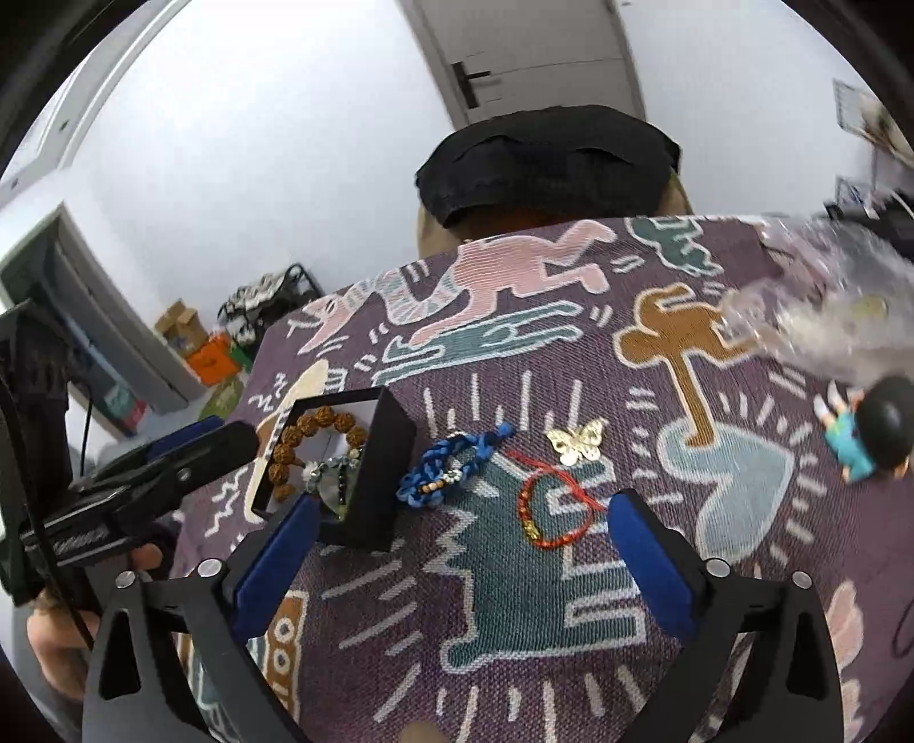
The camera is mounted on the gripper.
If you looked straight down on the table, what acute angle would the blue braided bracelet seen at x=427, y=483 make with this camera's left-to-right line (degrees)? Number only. 41
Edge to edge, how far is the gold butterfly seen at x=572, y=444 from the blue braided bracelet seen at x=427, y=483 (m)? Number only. 0.027
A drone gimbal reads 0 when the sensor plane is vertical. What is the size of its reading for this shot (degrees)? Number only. 42
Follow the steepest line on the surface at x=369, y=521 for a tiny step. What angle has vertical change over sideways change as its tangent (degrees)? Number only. 90
